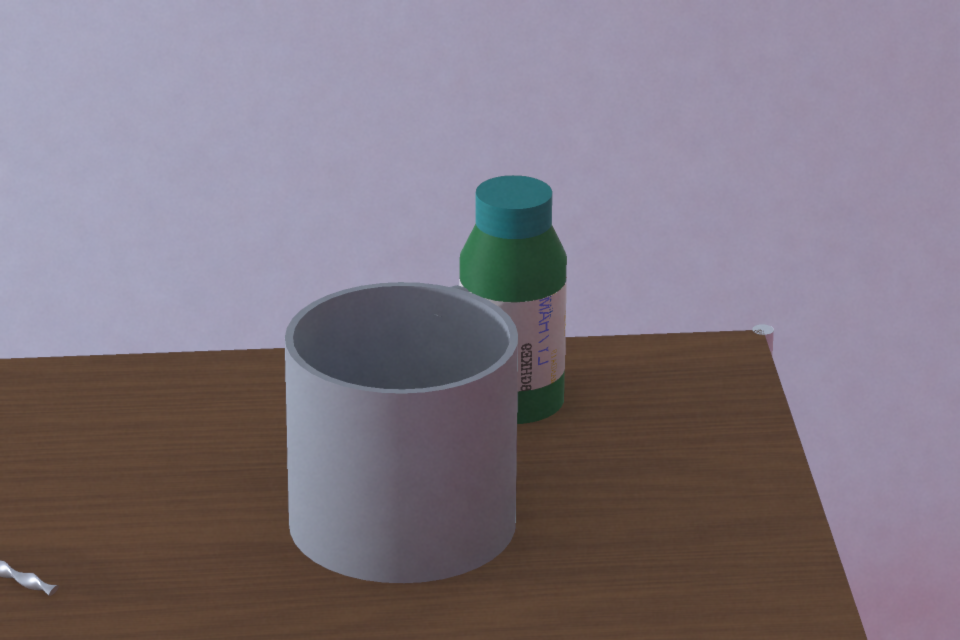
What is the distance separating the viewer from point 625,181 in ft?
7.06

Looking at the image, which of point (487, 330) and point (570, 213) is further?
point (570, 213)

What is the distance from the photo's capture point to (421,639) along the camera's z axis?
127.8cm

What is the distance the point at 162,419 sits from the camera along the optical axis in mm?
1417

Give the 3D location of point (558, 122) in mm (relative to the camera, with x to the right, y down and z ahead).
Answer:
(47, -118, 2124)

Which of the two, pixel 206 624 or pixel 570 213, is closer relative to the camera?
pixel 206 624

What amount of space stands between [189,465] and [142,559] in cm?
7.0

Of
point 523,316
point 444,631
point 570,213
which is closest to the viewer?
point 444,631

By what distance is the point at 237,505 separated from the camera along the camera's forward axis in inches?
53.51

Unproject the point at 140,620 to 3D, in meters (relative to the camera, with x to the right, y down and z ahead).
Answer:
(-0.123, 0.109, 1.288)

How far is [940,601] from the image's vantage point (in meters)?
2.34

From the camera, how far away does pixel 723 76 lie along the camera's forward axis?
2130 mm

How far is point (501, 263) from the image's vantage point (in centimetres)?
138.5

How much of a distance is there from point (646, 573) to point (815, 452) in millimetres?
962

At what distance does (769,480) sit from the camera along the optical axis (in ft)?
4.52

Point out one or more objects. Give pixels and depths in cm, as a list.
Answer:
- bottle (522, 283): 138.6 cm

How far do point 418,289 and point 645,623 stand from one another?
158 mm

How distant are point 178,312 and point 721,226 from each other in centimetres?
33.5
